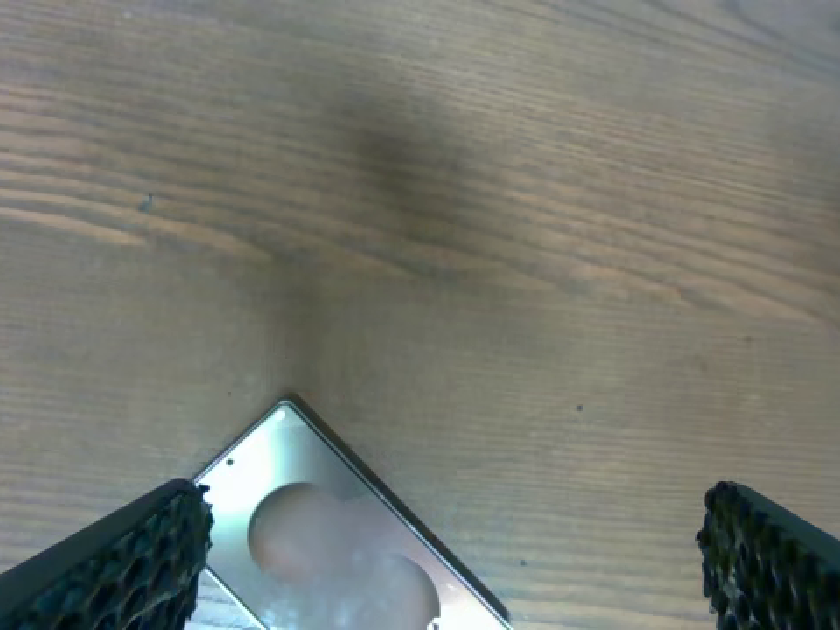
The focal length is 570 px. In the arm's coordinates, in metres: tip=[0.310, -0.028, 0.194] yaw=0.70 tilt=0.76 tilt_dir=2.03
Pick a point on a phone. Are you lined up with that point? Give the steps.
Phone: pixel (326, 559)
Going straight down, the gripper lands at: (368, 491)
Error right in the picture ≈ -0.017 m
Error up in the picture ≈ -0.031 m
Picture right, in the arm's axes = (cos(yaw), sin(yaw)) = (cos(0.70), sin(0.70)) = (0.765, 0.644)
Picture up, in the arm's axes = (-sin(yaw), cos(yaw)) = (-0.644, 0.765)
Move = error right × picture right + error up × picture up = -0.017 × (0.765, 0.644) + (-0.031) × (-0.644, 0.765) = (0.007, -0.035) m
New position = tip + move = (0.310, -0.028) + (0.007, -0.035) = (0.317, -0.063) m
Distance to move = √(0.007² + (-0.035)²) = 0.036 m
Lined up (within 0.02 m)? 0.036 ≥ 0.02, so no
